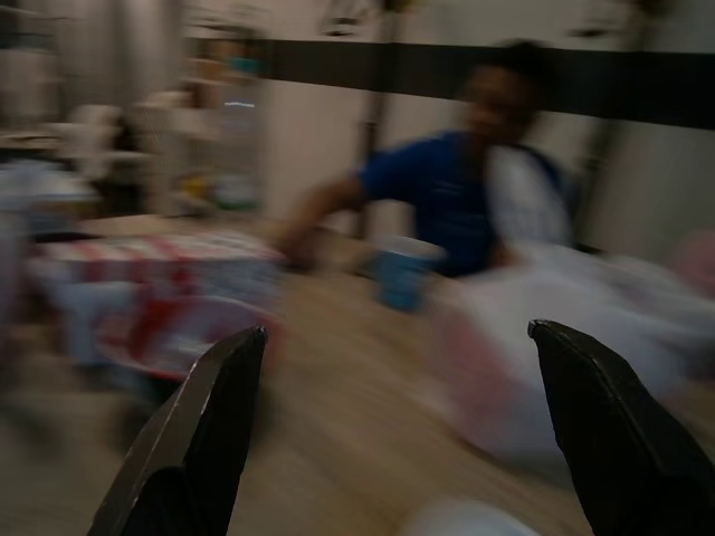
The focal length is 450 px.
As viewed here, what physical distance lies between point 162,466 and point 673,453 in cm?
7.4

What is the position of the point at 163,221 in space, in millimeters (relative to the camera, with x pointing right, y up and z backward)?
(-400, 81, -934)

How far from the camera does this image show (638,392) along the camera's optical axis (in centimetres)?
7.7

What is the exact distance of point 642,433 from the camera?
0.069 m

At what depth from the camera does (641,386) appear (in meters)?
0.079

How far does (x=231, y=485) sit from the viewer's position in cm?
8.3

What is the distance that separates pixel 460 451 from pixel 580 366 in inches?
13.83

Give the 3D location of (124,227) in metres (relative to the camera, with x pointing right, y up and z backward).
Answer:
(-0.442, 0.064, -0.858)

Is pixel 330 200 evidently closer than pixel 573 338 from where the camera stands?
No

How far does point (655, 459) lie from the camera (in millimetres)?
66

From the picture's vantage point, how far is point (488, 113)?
2.972ft

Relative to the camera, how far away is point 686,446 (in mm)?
68

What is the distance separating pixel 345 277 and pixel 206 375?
27.13 inches

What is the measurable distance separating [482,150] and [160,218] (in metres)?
0.700

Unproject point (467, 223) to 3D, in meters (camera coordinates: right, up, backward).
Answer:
(0.240, 0.081, -0.995)

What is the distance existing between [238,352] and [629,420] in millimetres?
71

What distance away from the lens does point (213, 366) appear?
0.279 ft

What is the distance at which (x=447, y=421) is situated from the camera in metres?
0.443
